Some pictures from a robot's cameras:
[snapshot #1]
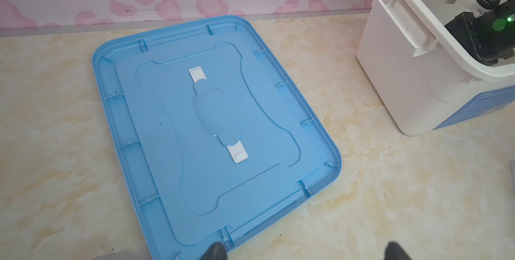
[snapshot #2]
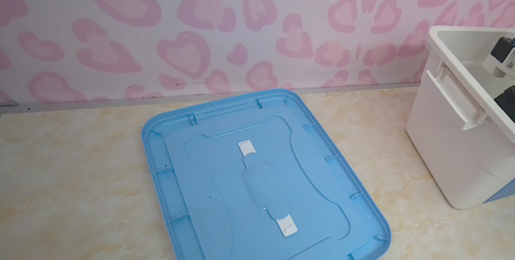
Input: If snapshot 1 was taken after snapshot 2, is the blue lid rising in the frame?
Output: Yes
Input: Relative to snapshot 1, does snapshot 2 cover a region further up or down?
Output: Up
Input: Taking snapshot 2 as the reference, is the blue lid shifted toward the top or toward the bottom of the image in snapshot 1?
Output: Toward the top
